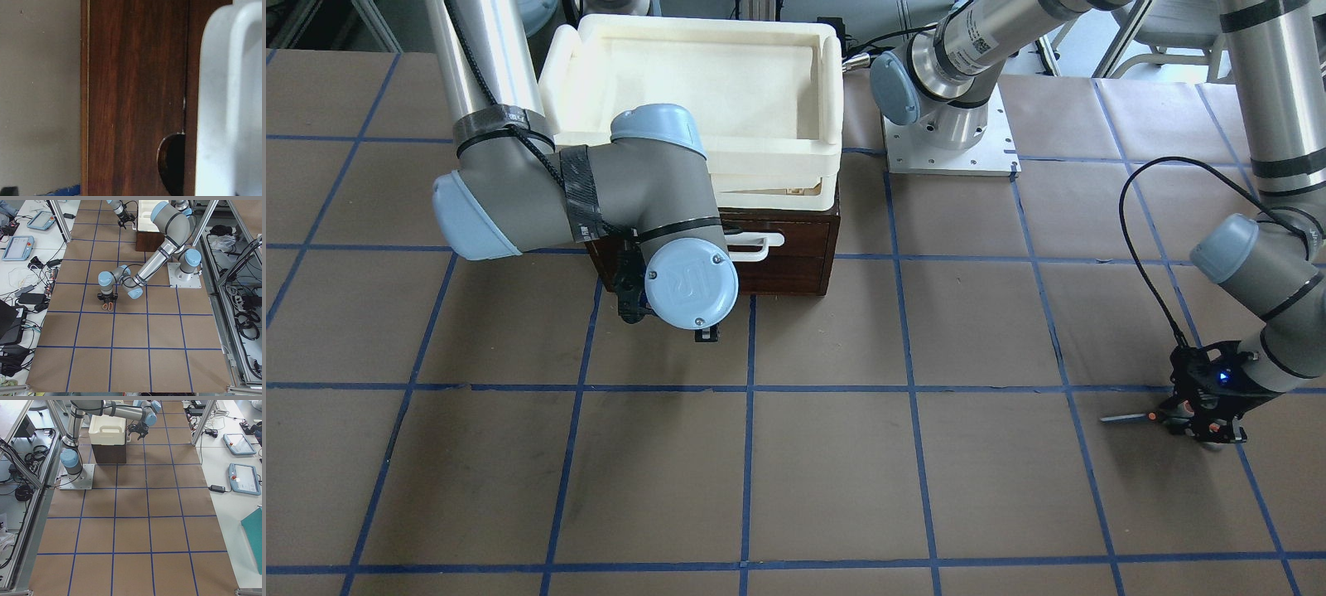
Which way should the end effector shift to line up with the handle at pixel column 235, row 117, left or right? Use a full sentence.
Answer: Horizontally, the handle at pixel column 235, row 117 is offset from the gripper to the right.
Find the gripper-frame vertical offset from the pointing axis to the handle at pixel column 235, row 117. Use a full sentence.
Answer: The vertical component of the handle at pixel column 235, row 117's offset from the gripper axis, in the wrist image, is 4.9 centimeters up.
